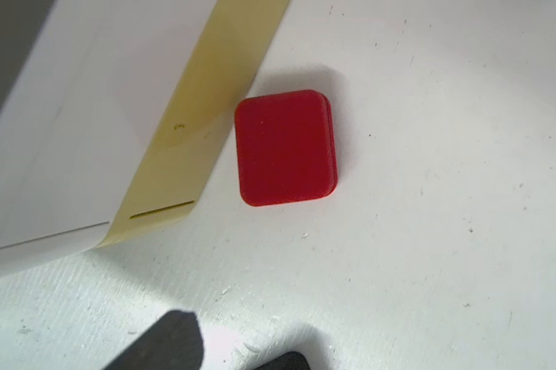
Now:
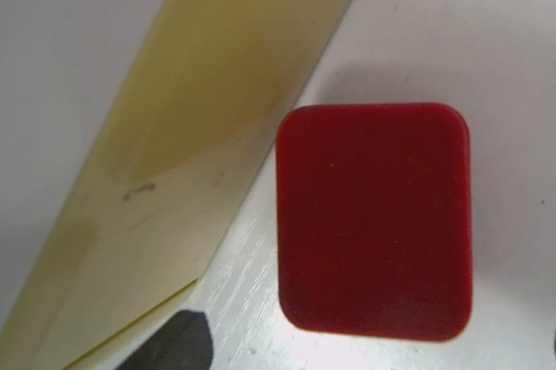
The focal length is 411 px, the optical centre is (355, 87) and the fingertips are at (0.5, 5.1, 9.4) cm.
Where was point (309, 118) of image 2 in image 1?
[250, 103]
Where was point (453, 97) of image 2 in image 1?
[320, 86]
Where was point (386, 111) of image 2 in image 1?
[282, 91]
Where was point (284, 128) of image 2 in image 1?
[238, 110]
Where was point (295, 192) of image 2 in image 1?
[242, 134]
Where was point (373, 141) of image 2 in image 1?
[277, 105]
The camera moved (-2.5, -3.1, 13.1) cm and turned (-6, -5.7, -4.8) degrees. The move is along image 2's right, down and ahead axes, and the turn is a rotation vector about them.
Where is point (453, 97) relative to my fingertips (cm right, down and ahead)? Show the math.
Same point in image 1: (320, 86)
Lens distortion: small
Corrected for the turn = (320, 86) rotated by (6, 5.7, 4.8) degrees = (363, 42)
Parallax in x = 363 - 453 = -90 px
Pixels from centre = 363 - 355 = 8 px
Depth = (focal length * move right - pixels from centre * move ahead) / parallax = (411 * (-2.5) - 8 * 13.1) / (-90) = (-1027.5 - 104.8) / (-90) = -1132.3 / (-90) = 12.6 cm
Right of the camera = (x - centre x) * depth / focal length = (453 - 355) * 12.6 / 411 = 3.0 cm
Down from the camera = (y - centre y) * depth / focal length = (97 - 87) * 12.6 / 411 = 0.3 cm
From the fingertips = (right, down, depth) - fingertips = (3.0, 0.3, 12.6) - (0.5, 5.1, 9.4) = (2.5, -4.8, 3.2) cm
Between the fingers? no
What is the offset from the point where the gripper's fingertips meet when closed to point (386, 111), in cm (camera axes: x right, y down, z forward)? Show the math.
Same point in image 1: (282, 91)
Lens distortion: small
Corrected for the turn = (282, 91) rotated by (6, 5.7, 4.8) degrees = (325, 44)
Parallax in y = 44 - 111 = -67 px
Pixels from centre = 44 - 87 = -43 px
Depth = (focal length * move down - pixels from centre * move ahead) / parallax = (411 * (-3.1) - (-43) * 13.1) / (-67) = (-1274.1 - (-563.3)) / (-67) = -710.8 / (-67) = 10.6 cm
Right of the camera = (x - centre x) * depth / focal length = (386 - 355) * 10.6 / 411 = 0.8 cm
Down from the camera = (y - centre y) * depth / focal length = (111 - 87) * 10.6 / 411 = 0.6 cm
From the fingertips = (right, down, depth) - fingertips = (0.8, 0.6, 10.6) - (0.5, 5.1, 9.4) = (0.3, -4.5, 1.2) cm
Between the fingers? no
